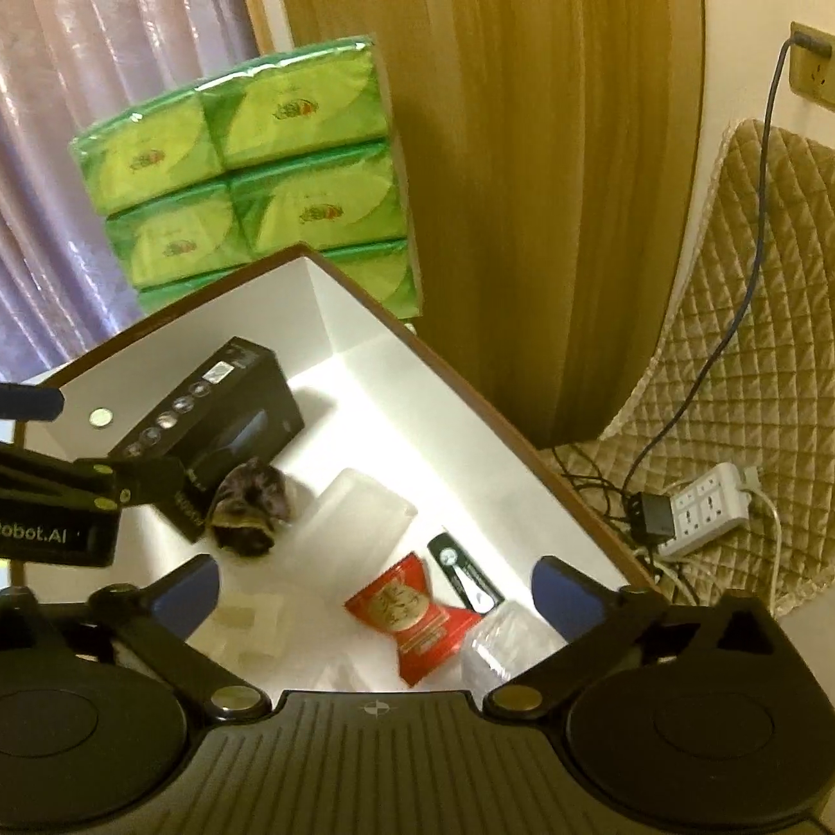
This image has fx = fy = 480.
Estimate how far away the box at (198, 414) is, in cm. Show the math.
Physical size ≈ 7.0 cm
Edges: (173, 389), (245, 460)
Size in the image = √((245 − 173)² + (460 − 389)²) = 101 px
Depth = focal length × physical size ÷ size in the image = 480 × 7.0 ÷ 101 = 33.3 cm
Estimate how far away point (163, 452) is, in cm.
27.7
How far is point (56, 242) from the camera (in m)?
1.071
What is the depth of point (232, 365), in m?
0.313
